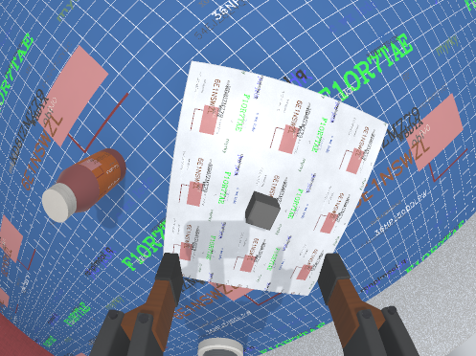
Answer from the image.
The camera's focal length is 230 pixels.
**Is the cube at pixel <261, 211> on the gripper's line, within 3 cm?
a. Yes b. No**
a

**Is the box at pixel <271, 159> on the gripper's line, within 2 cm?
a. Yes b. No**
b

**What lateral offset do the fingertips have to make up to be aligned with the bottle?
a. 13.7 cm left b. 13.7 cm right**
a

**Q: fingertip offset to the point at <470, 189> in gripper frame?
a. 38.1 cm right, 0.7 cm up and 13.5 cm forward b. 38.1 cm left, 0.7 cm up and 13.5 cm forward**
a

**With a tolerance of 3 cm, is the gripper pointed at the point at <251, 138>?
a. Yes b. No**
b

**Straight-line distance, gripper fingertips to the point at <343, 240>?
a. 6.0 cm b. 37.3 cm c. 20.3 cm d. 11.1 cm**
c

